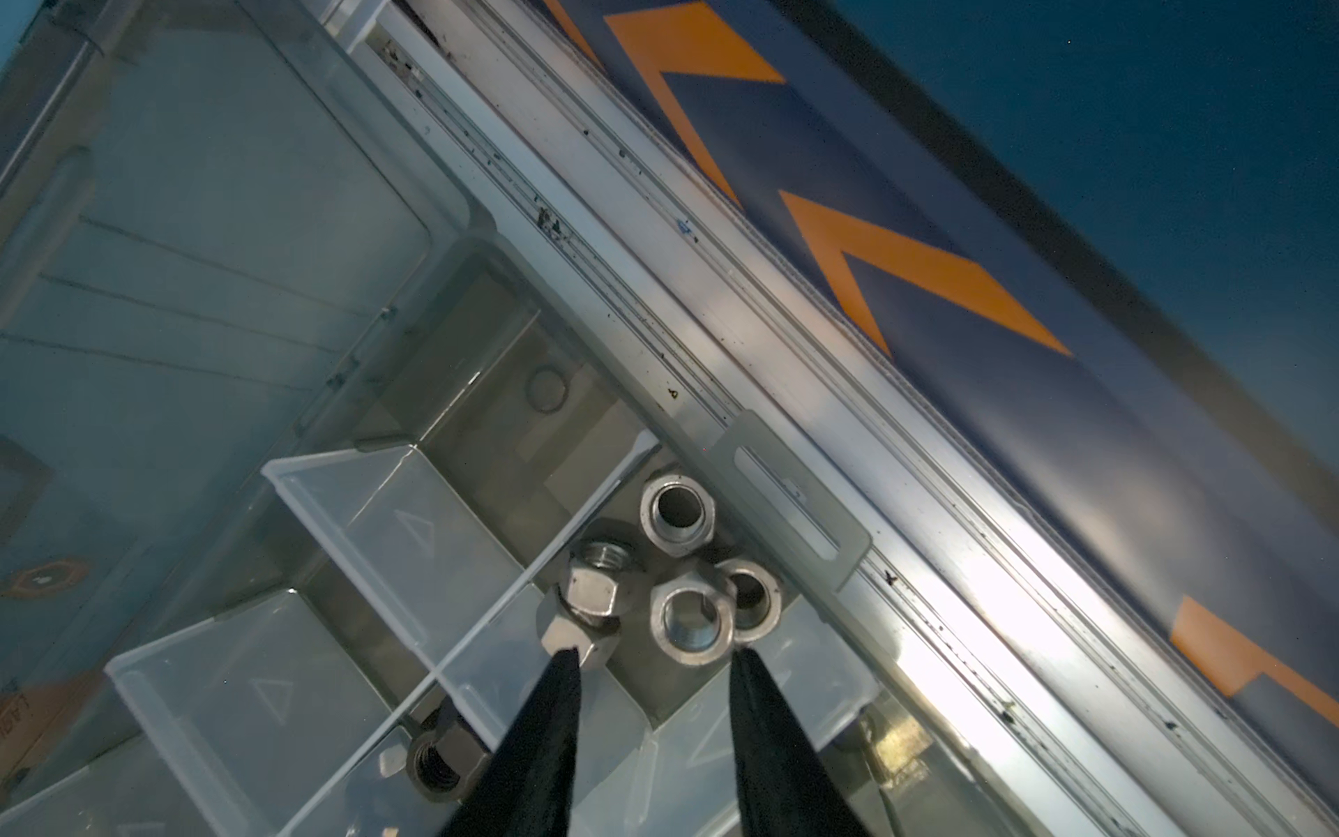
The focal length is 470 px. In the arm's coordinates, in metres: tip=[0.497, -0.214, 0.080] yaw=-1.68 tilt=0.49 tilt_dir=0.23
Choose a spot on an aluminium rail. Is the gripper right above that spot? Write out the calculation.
Aluminium rail: at (797, 347)
Spot straight below the gripper: (677, 584)
Error right in the image ~ 0.043 m
Error up in the image ~ 0.073 m
Image right, in the arm's axes = (cos(yaw), sin(yaw)) = (cos(-1.68), sin(-1.68)) = (-0.109, -0.994)
Image up, in the arm's axes = (-sin(yaw), cos(yaw)) = (0.994, -0.109)
Move = error right * image right + error up * image up = 0.043 * (-0.109, -0.994) + 0.073 * (0.994, -0.109) = (0.068, -0.051) m
Goal = tip + move = (0.497, -0.214) + (0.068, -0.051) = (0.565, -0.265) m
Distance to move = sqrt(0.068**2 + (-0.051)**2) = 0.085 m
Lined up (within 0.02 m)? 0.085 >= 0.02, so no
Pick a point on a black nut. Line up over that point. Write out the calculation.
Black nut: at (441, 761)
Spot straight below the gripper: (677, 584)
Error right in the image ~ -0.079 m
Error up in the image ~ -0.061 m
Image right, in the arm's axes = (cos(yaw), sin(yaw)) = (cos(-1.68), sin(-1.68)) = (-0.109, -0.994)
Image up, in the arm's axes = (-sin(yaw), cos(yaw)) = (0.994, -0.109)
Move = error right * image right + error up * image up = -0.079 * (-0.109, -0.994) + (-0.061) * (0.994, -0.109) = (-0.052, 0.085) m
Goal = tip + move = (0.497, -0.214) + (-0.052, 0.085) = (0.445, -0.129) m
Distance to move = sqrt((-0.052)**2 + 0.085**2) = 0.100 m
Lined up before the move (within 0.02 m)? 0.100 >= 0.02, so no
